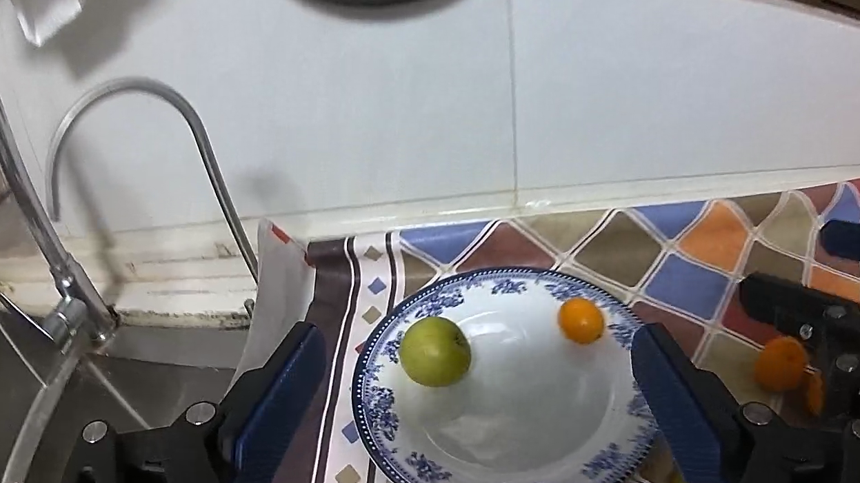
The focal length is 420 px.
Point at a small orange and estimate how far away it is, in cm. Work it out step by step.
Location: (581, 320)
Opposite edges: (562, 329), (600, 311)
Span in pixels = √((600 - 562)² + (329 - 311)²) = 42 px
Actual span ≈ 3.1 cm
Depth = focal length · actual span / span in pixels = 420 · 3.1 / 42 = 31.0 cm
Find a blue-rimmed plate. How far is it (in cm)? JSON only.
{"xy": [546, 423], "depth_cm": 24.9}
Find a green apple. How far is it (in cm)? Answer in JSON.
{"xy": [435, 354], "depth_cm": 26.2}
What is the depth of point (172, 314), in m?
0.357
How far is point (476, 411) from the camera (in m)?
0.262
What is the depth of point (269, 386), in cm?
8.0
